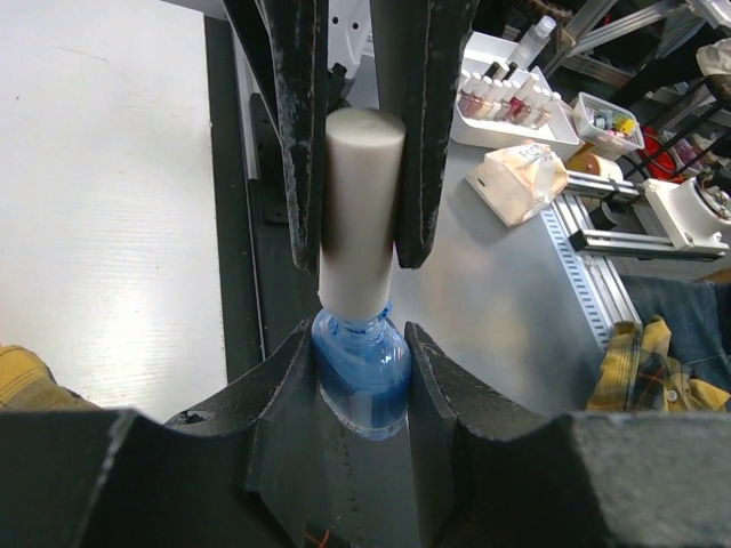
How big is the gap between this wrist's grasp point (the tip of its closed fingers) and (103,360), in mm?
299

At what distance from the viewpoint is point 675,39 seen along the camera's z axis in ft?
9.608

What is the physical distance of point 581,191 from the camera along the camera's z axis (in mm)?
787

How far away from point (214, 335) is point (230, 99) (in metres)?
0.313

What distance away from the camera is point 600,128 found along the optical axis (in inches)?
88.01

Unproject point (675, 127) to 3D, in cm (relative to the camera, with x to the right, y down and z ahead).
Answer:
(209.7, -104.7, 301.9)

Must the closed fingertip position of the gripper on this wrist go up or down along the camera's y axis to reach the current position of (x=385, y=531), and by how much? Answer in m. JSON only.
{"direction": "down", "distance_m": 0.196}

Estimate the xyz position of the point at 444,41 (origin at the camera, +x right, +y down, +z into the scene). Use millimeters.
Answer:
(12, -38, 71)

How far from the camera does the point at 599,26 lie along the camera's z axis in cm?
258.3

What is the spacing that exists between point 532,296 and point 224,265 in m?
0.407

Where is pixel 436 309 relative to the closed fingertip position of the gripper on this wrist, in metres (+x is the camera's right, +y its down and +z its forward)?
(0.082, 0.017, 0.377)

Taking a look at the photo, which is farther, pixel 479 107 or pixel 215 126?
pixel 479 107

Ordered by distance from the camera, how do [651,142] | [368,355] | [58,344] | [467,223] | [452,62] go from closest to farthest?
1. [452,62]
2. [368,355]
3. [58,344]
4. [467,223]
5. [651,142]

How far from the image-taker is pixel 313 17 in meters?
0.067

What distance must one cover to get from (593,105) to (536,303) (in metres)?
2.173

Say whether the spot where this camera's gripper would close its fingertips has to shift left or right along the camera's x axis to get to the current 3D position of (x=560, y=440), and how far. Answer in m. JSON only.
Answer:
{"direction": "right", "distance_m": 0.016}

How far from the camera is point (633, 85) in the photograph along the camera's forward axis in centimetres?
276.3

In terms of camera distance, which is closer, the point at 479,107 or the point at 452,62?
the point at 452,62

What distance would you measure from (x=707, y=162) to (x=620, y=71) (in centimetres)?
86.9

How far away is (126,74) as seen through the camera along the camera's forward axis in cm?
50.3

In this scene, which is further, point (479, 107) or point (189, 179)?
point (479, 107)

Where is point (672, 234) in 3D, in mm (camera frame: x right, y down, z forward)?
(553, -84, 807)

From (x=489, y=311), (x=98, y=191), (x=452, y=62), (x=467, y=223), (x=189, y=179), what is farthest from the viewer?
(x=467, y=223)

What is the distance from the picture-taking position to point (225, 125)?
1.741 ft

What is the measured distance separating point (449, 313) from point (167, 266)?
1.020 feet

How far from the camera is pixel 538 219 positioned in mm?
706

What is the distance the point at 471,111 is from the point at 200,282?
0.530 metres
